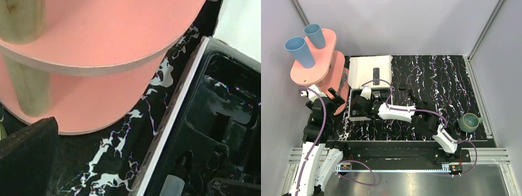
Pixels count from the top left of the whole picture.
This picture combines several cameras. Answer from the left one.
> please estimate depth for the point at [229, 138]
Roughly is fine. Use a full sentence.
Along the camera's viewing axis, the point at [229, 138] is 40 centimetres out.
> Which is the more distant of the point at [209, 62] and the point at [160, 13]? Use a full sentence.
Of the point at [209, 62] and the point at [160, 13], the more distant from the viewpoint is the point at [209, 62].
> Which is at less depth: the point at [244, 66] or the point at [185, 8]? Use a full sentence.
Of the point at [244, 66] and the point at [185, 8], the shallower in depth is the point at [185, 8].
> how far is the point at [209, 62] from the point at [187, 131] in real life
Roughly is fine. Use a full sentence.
As the crow flies, the point at [187, 131] to the point at [209, 62] is 9 centimetres.
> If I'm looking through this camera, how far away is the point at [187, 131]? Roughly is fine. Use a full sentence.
Measured from the camera, the point at [187, 131] is 36 centimetres away.
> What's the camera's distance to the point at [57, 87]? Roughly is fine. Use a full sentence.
The distance between the lens and the point at [57, 87] is 37 centimetres.
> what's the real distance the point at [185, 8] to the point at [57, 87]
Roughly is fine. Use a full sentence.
The actual distance between the point at [185, 8] and the point at [57, 87] is close to 18 centimetres.
